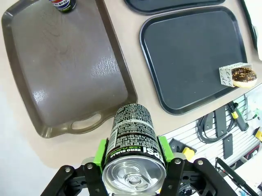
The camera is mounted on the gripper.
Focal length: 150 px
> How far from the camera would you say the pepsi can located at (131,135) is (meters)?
0.117 meters
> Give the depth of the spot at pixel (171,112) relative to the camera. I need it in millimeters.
390 millimeters
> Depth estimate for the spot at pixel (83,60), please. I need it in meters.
0.327 meters
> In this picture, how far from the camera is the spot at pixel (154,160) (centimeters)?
9.4 centimeters
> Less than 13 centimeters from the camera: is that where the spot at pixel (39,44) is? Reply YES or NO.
NO
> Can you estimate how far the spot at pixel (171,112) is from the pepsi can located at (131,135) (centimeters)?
29.3 centimeters
